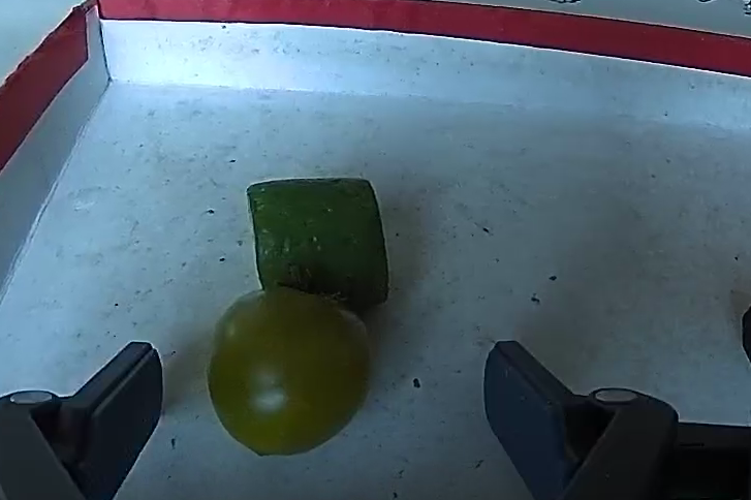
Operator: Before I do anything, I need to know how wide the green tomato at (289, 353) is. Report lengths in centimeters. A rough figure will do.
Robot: 3
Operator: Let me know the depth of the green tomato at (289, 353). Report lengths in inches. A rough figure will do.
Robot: 6
